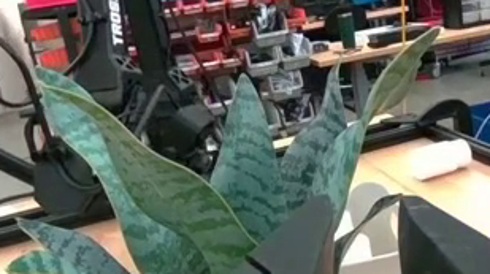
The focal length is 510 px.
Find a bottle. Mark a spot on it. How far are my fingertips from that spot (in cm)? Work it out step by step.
Where the fingertips would meet: at (361, 214), depth ≈ 10.9 cm
Bottle: at (438, 159), depth ≈ 65.9 cm
Ahead = object depth - fingertip depth = 65.9 - 10.9 = 55.0 cm
Right of the fingertips ≈ 15.3 cm
Down from the fingertips ≈ 2.2 cm
Distance = √(ahead² + right² + down²) = √(55.0² + 15.3² + 2.2²) = 57.1 cm
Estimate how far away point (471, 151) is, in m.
0.702
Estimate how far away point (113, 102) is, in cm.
55.1
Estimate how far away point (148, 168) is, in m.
0.187
